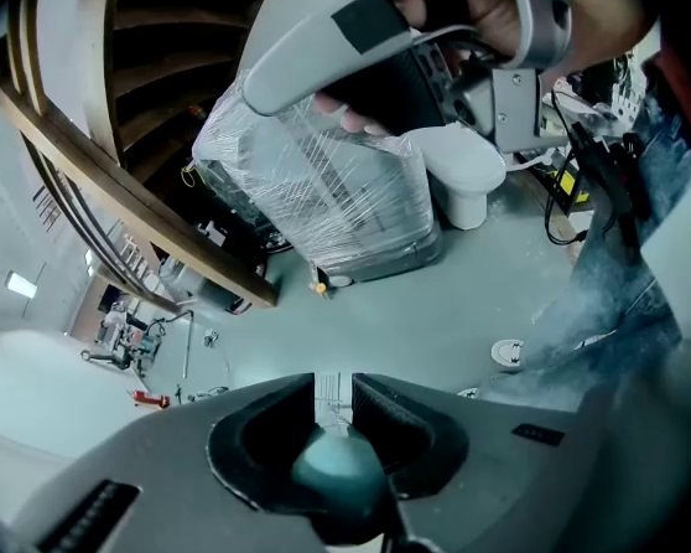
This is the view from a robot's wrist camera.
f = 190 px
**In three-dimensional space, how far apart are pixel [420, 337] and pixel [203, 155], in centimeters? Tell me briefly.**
The segment joining pixel [420, 337] and pixel [203, 155] has a length of 120.5 centimeters.

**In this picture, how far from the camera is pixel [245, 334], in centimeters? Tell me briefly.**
The distance between the lens and pixel [245, 334] is 135.7 centimeters.

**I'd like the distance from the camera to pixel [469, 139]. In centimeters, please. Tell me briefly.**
From the lens, pixel [469, 139] is about 73.0 centimeters away.

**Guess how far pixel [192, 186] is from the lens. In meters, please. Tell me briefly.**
Looking through the camera, pixel [192, 186] is about 1.066 meters away.

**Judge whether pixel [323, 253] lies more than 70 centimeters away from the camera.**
Yes

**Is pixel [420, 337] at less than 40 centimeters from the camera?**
No

